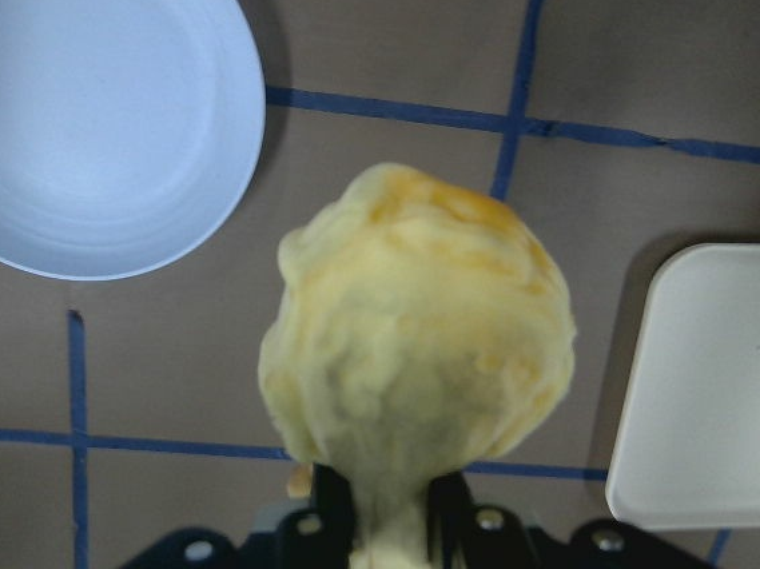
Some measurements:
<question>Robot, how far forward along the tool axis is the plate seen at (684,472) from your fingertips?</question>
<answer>Estimated 0.280 metres.</answer>
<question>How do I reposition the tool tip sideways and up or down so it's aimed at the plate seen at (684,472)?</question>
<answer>I'd say 0.242 metres to the right and 0.138 metres down.</answer>
